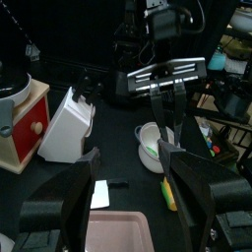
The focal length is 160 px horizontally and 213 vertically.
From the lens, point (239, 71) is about 40.5 inches away.
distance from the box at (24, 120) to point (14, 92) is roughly 2.4 inches
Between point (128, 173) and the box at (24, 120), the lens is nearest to the box at (24, 120).
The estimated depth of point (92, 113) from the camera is 16.2 inches.
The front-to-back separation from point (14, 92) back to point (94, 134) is 7.9 inches.
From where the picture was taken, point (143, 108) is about 26.2 inches away.
